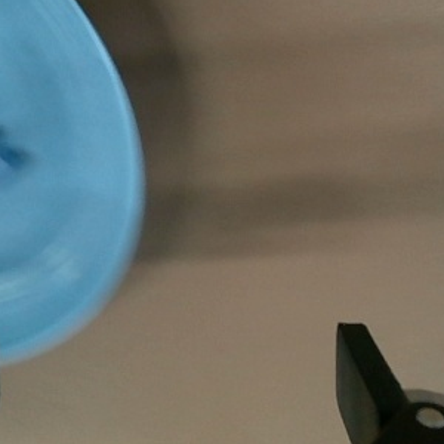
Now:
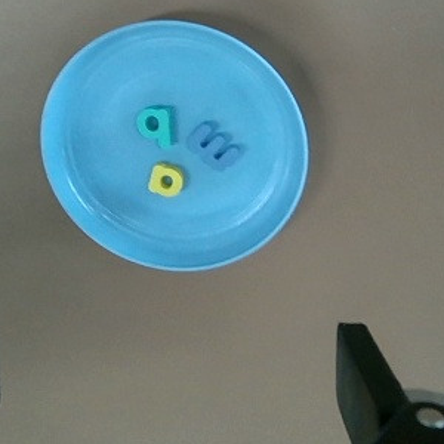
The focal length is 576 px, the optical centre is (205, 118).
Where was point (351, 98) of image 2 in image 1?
[258, 106]
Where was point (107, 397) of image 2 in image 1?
out of view
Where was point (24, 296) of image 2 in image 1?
out of view
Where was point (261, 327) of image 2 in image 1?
out of view
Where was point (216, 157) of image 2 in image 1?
out of view
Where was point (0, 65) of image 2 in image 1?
out of view
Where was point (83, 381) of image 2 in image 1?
out of view
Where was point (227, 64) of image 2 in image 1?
out of view
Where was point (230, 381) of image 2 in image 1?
out of view
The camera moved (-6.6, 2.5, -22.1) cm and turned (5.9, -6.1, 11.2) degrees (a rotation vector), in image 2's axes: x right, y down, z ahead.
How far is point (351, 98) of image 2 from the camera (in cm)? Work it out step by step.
In image 1: (258, 106)
Lens distortion: small
With the camera's turn undone = (258, 106) rotated by (-5.9, 6.1, -11.2) degrees = (323, 149)
Parallax in y = 149 − 98 = 51 px
Pixels from centre = 149 − 118 = 31 px
Depth = (focal length × move down − pixels from centre × move ahead) ÷ parallax = (576 × 2.5 − 31 × (-22.1)) ÷ 51 = (1440 − (-685.1)) ÷ 51 = 2125.1 ÷ 51 = 41.7 cm
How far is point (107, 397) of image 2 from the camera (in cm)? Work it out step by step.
In image 1: out of view, so can't triangulate
Estimated depth ≈ 53.8 cm
